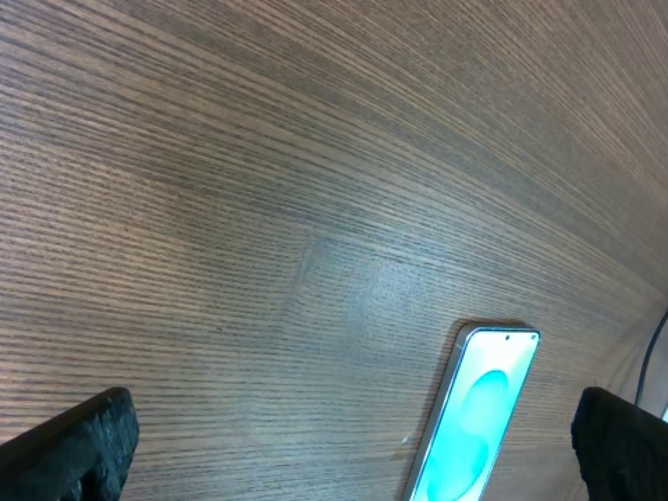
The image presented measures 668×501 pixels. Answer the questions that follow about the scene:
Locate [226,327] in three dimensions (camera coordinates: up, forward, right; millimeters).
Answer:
(-28, 168, -39)

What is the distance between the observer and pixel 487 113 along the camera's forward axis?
0.669 feet

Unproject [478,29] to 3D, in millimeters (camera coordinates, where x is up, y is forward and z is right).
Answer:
(93, 187, 61)

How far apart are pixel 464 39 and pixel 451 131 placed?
37mm

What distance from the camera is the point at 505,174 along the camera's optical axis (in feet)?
0.730

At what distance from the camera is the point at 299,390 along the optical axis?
7.65 inches

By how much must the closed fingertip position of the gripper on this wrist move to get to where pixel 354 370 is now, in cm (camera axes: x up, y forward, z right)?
(-2.1, 11.3, 0.5)

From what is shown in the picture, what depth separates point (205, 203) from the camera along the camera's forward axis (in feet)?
0.494

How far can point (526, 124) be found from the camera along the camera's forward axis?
0.220 m

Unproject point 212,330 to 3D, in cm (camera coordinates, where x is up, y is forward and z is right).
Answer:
(-2.9, 16.5, -4.3)

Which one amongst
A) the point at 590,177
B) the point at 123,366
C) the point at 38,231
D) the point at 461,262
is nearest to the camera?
the point at 38,231

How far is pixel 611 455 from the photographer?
8.0 centimetres

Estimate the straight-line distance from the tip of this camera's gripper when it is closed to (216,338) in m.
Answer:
0.086

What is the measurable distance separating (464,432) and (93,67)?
24.7cm

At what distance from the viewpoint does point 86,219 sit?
0.134 m

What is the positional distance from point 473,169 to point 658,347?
34.0cm

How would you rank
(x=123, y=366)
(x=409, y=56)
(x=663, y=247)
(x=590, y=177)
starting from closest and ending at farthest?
(x=123, y=366)
(x=409, y=56)
(x=590, y=177)
(x=663, y=247)

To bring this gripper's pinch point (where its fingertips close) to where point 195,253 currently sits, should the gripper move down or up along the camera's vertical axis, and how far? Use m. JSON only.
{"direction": "up", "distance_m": 0.033}

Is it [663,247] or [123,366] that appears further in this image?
[663,247]

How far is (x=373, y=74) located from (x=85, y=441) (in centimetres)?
14.5

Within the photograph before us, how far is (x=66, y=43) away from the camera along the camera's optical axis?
120 mm

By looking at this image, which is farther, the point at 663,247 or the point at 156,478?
the point at 663,247

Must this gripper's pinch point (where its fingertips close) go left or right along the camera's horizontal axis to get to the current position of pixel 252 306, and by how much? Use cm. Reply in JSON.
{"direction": "left", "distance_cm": 3.5}

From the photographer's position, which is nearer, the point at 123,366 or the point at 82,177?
the point at 82,177

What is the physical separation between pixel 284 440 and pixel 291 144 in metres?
0.126

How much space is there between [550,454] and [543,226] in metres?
0.208

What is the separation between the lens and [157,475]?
17.1 cm
